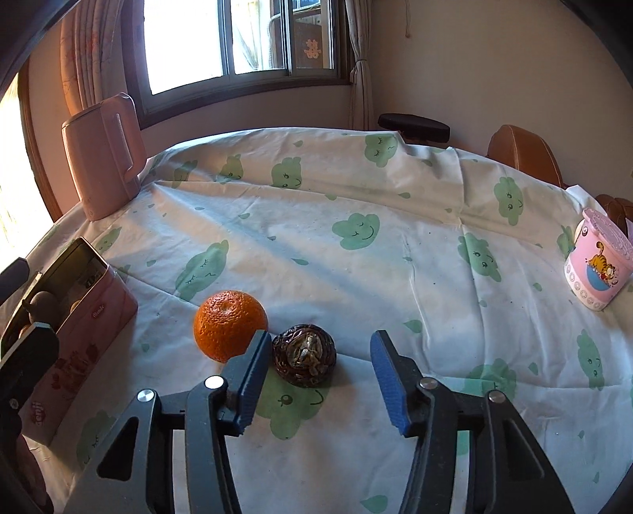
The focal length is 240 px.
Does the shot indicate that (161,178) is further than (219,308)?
Yes

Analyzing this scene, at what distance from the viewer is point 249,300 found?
13.9cm

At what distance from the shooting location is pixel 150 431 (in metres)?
0.046

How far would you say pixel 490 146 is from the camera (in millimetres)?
1292

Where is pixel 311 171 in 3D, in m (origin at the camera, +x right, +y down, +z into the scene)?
(-0.009, -0.126, 0.284)

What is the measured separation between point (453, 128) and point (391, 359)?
2.388 m

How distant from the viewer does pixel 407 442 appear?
10.1cm

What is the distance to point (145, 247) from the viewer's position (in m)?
0.231

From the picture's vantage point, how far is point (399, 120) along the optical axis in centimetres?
153.6

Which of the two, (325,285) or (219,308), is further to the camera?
(325,285)

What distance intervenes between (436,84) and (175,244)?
2389 millimetres

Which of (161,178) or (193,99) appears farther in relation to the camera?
(193,99)

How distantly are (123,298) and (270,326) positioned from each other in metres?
0.132

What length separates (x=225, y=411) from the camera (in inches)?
2.56

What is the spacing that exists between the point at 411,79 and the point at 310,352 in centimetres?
247.3

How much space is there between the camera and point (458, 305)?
0.157m

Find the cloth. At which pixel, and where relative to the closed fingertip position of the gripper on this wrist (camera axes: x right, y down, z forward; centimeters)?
(317,222), offset (-0.3, -8.8, 11.4)

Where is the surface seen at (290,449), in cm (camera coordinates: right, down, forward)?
(-1.5, 9.4, 10.3)
